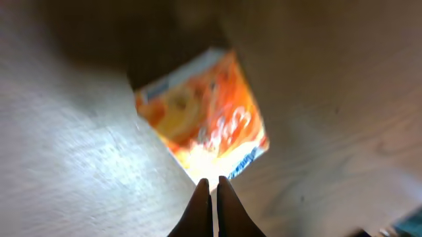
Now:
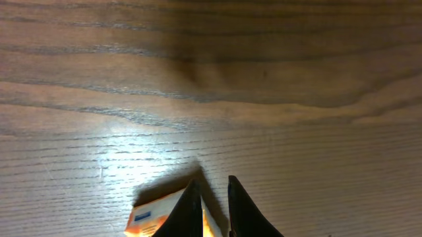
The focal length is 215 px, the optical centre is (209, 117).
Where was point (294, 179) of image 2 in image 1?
[313, 41]
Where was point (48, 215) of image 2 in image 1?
out of view
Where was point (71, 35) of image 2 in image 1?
out of view
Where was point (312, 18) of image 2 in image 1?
out of view
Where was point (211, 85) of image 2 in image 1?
out of view
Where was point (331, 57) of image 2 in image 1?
out of view
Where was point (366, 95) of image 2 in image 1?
out of view
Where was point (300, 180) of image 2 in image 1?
[318, 42]
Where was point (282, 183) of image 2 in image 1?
[302, 47]
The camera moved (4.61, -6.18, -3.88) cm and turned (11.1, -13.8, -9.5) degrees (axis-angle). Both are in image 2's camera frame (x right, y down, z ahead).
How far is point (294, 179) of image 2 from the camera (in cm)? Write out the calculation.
In image 1: (313, 41)
Lens distortion: small
Corrected for the turn = (313, 41) rotated by (-11.1, 13.8, 9.5) degrees = (390, 101)
Parallax in x = 390 - 294 = 96 px
Pixels from centre = 390 - 209 = 181 px
Depth = (focal length * move right - pixels from centre * move ahead) / parallax = (215 * 4.61 - 181 * (-3.88)) / 96 = (991.15 - (-702.28)) / 96 = 1693.43 / 96 = 17.6 cm
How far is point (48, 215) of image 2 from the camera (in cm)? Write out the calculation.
In image 1: out of view, so can't triangulate
Estimated depth: about 15.3 cm
